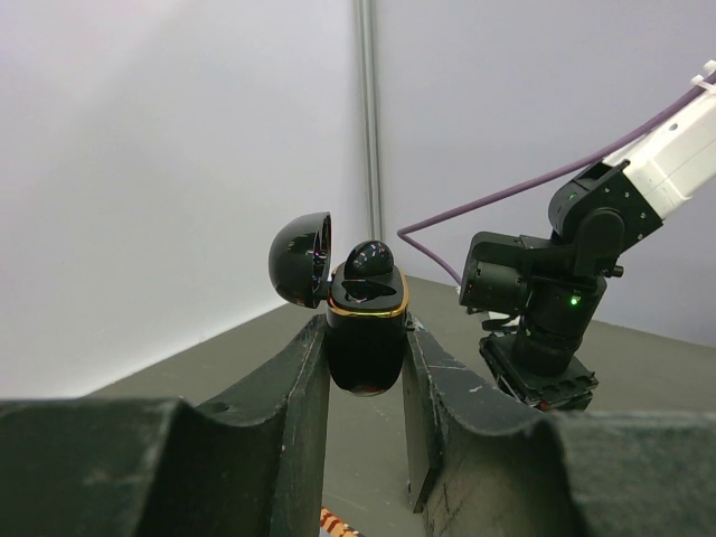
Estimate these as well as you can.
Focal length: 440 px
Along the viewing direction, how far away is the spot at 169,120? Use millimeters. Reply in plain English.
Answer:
The depth of the spot at 169,120 is 673 millimeters.
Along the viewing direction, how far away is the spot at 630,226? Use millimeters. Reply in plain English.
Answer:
The depth of the spot at 630,226 is 342 millimeters.
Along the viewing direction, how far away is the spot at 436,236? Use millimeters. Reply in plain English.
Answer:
The depth of the spot at 436,236 is 973 millimeters.
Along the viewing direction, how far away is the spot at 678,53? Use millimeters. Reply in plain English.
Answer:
The depth of the spot at 678,53 is 607 millimeters.
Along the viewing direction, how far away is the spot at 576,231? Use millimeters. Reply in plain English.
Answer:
The depth of the spot at 576,231 is 354 millimeters.
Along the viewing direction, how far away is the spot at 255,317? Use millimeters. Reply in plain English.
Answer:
The depth of the spot at 255,317 is 865 millimeters.
